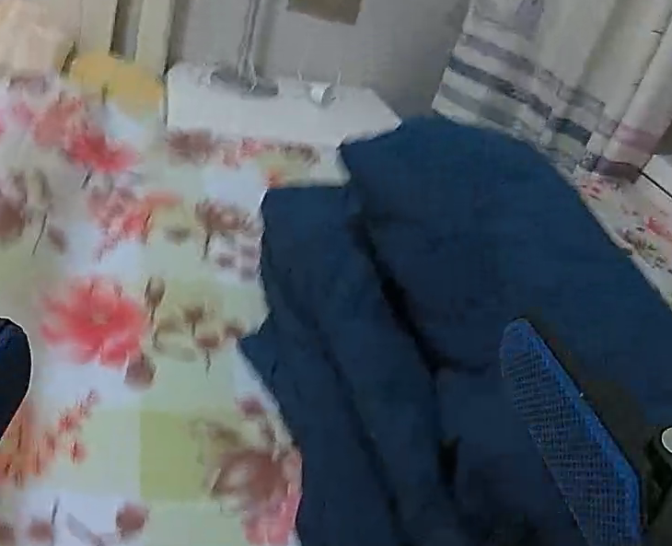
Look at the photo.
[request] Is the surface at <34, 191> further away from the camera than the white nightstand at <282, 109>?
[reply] No
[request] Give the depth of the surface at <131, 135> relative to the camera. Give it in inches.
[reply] It's 21 in away.
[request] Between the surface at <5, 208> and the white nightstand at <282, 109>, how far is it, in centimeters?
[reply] Just about 82 cm.
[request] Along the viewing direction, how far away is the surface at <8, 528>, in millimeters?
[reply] It's 202 mm away.
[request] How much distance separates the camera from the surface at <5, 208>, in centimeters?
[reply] Roughly 33 cm from the viewpoint.
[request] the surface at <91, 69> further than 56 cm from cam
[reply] Yes
